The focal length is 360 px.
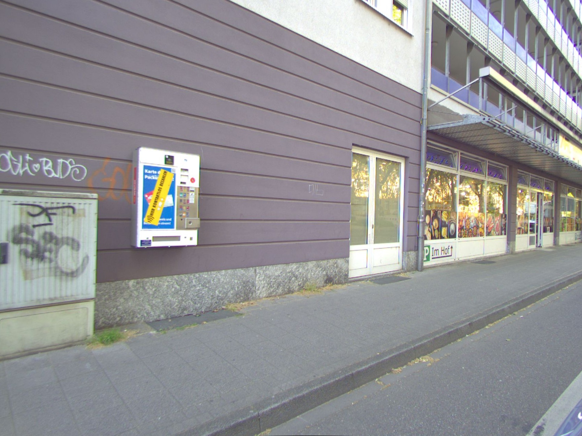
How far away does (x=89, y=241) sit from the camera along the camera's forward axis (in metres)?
3.53

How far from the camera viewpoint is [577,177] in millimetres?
16963

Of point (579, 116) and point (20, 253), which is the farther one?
point (579, 116)

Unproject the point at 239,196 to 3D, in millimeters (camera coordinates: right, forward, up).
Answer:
(-696, 4976, 283)

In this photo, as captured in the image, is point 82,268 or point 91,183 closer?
point 82,268

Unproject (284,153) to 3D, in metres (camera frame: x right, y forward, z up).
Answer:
(-0.09, 5.47, 0.94)

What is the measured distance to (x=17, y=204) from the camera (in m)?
3.16

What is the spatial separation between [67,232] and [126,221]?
2.22 feet

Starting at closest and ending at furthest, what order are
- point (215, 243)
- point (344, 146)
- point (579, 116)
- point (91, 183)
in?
point (91, 183) → point (215, 243) → point (344, 146) → point (579, 116)

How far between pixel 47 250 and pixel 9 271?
0.98ft

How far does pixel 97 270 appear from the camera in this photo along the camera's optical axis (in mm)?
3856

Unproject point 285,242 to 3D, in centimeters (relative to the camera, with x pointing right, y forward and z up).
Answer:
(-7, 553, -36)

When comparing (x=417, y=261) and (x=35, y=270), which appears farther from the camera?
(x=417, y=261)

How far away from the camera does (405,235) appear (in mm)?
7851

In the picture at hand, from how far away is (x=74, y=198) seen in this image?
343cm

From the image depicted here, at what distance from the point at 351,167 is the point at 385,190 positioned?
1.40 metres

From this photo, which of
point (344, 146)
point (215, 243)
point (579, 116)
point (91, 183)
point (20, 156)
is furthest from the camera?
point (579, 116)

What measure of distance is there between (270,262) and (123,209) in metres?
2.13

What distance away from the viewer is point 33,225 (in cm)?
323

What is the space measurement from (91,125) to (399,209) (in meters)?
5.99

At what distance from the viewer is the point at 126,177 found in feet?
13.3

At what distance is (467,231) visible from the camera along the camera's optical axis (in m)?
9.98

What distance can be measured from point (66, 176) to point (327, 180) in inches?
147
